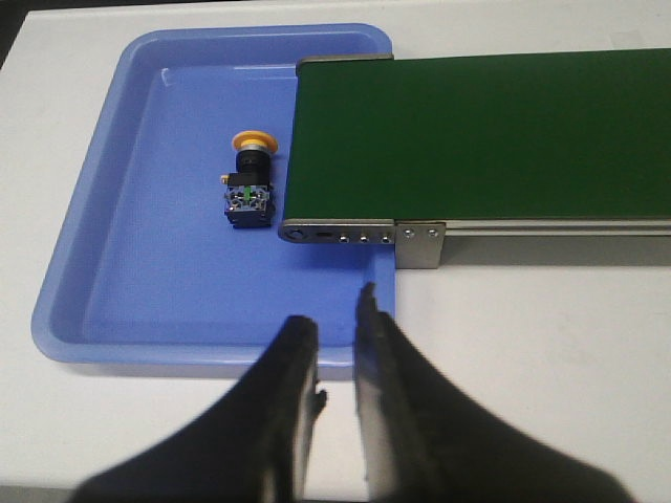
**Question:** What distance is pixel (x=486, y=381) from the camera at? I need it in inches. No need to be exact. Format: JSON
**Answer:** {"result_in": 14}

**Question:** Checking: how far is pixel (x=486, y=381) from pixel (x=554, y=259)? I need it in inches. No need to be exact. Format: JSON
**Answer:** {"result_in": 4}

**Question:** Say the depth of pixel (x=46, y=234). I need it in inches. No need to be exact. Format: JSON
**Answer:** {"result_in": 17}

